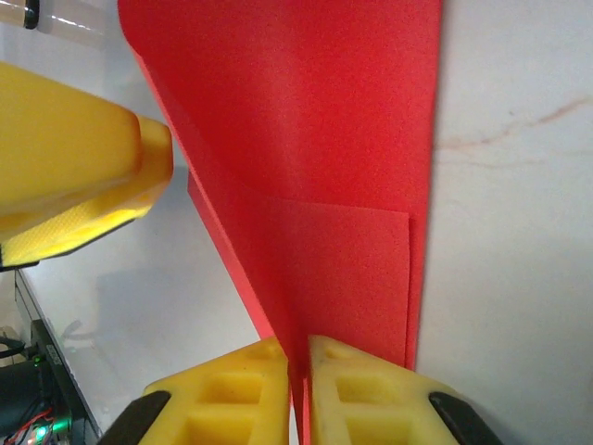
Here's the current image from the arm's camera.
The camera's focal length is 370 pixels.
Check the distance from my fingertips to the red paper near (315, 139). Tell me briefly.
Around 5.5 centimetres to the red paper near (315, 139).

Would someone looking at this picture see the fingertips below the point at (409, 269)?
Yes.

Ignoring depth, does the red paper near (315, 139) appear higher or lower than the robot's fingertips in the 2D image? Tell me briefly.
The red paper near (315, 139) is higher in the 2D image.

